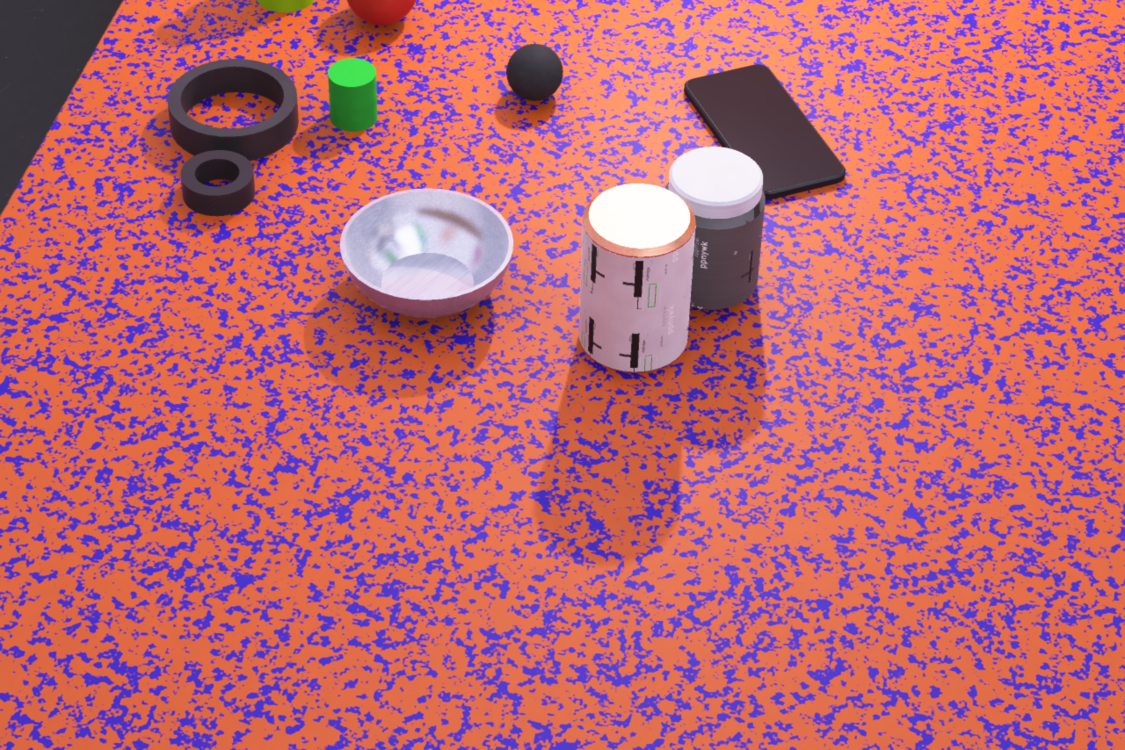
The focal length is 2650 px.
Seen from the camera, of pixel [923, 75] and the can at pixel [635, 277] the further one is pixel [923, 75].
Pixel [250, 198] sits 1.90 m from the camera.
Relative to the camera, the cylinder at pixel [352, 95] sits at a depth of 1.95 m.
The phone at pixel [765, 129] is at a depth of 1.97 m.
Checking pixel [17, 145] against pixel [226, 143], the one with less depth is pixel [226, 143].
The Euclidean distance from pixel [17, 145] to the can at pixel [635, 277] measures 1.87 m.
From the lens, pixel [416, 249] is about 1.86 m away.
